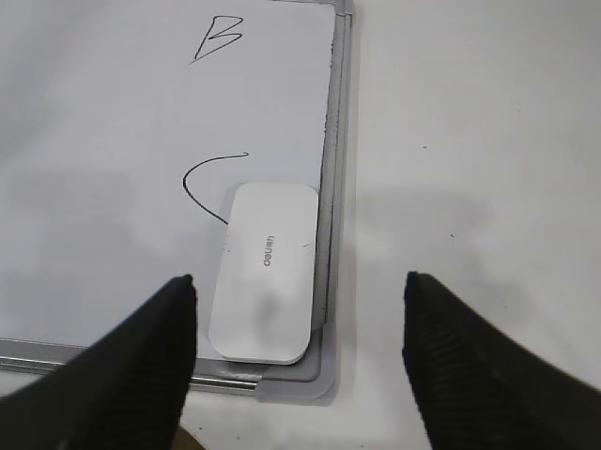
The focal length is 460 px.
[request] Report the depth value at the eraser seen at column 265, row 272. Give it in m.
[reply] Approximately 0.294 meters.
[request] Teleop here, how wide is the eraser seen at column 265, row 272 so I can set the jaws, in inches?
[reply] Approximately 2.4 inches.
